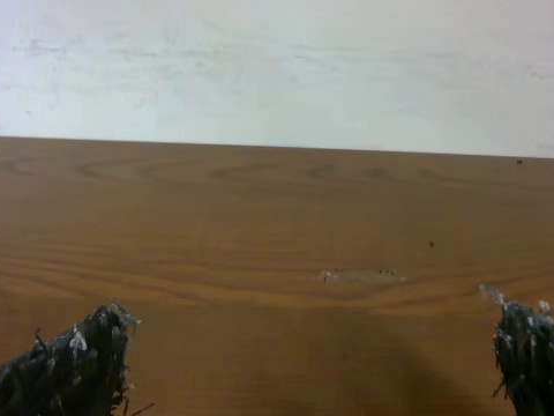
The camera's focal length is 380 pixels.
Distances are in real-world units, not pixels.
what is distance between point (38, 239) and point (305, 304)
approx. 29.3 centimetres
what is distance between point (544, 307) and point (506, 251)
approx. 8.1 centimetres
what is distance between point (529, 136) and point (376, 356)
approx. 49.4 centimetres
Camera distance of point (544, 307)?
approx. 31.5 centimetres
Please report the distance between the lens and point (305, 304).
approx. 32.6 centimetres
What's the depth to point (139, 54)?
approx. 56.8 centimetres
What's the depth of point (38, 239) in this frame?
approx. 41.1 centimetres
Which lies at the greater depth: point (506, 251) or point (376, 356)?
point (506, 251)
